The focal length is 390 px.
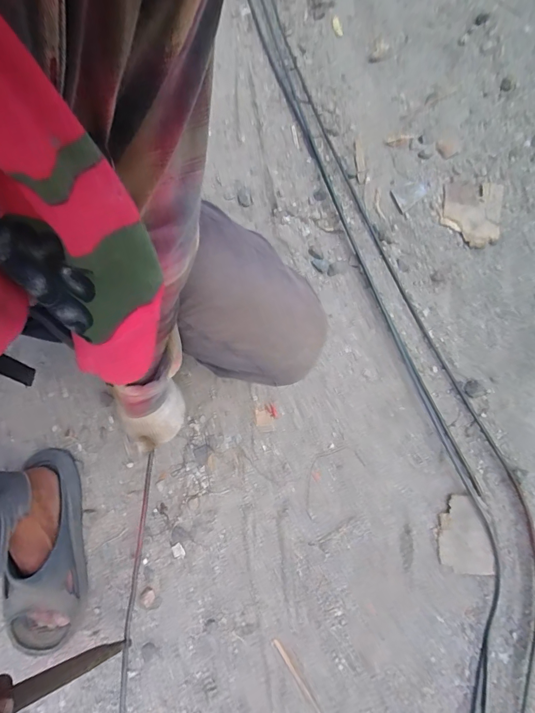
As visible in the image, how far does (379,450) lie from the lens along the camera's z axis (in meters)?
0.603

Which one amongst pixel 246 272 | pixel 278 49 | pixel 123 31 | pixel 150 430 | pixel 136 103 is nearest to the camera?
pixel 123 31

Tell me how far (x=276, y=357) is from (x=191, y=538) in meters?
0.325

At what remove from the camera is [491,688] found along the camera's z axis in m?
0.493

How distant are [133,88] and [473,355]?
593mm

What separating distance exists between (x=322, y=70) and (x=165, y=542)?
909 mm

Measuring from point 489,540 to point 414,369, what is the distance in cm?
25.9

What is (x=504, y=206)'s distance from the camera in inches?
27.33

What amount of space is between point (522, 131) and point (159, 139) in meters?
0.783

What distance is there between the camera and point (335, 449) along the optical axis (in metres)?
0.602

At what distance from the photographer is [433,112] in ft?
2.468

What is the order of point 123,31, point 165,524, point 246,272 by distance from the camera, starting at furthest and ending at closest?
point 165,524, point 246,272, point 123,31

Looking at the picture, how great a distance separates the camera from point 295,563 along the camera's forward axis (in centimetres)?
55.3

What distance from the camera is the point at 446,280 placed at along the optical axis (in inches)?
26.05

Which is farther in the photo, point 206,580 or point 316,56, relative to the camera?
point 316,56

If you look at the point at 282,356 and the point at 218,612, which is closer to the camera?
the point at 282,356

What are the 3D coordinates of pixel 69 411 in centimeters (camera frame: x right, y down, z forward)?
(-31.8, 8.7, 62.5)

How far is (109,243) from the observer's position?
22.4 cm

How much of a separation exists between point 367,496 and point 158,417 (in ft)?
1.068

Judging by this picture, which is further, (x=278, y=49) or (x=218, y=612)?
(x=278, y=49)

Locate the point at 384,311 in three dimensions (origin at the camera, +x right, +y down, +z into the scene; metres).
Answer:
(0.197, -0.076, 0.655)

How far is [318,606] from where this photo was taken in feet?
1.742

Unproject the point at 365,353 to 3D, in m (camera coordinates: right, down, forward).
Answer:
(0.162, -0.005, 0.643)
